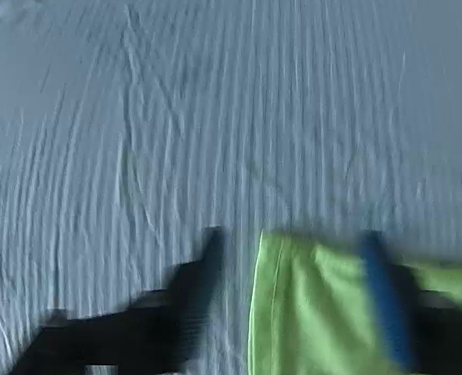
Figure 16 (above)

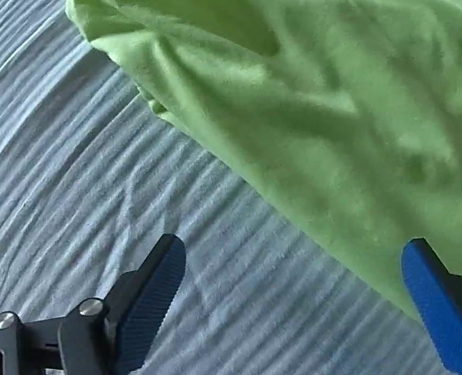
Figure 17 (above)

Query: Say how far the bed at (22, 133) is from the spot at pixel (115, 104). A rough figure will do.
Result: 6cm
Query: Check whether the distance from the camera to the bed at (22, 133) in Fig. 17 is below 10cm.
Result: no
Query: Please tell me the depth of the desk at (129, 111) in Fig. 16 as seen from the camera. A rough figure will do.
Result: 23cm
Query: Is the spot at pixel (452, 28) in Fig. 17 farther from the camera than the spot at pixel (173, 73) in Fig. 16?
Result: no
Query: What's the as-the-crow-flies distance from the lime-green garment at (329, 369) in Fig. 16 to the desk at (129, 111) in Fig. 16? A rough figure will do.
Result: 22cm
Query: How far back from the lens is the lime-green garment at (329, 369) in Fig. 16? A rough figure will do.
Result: 17cm
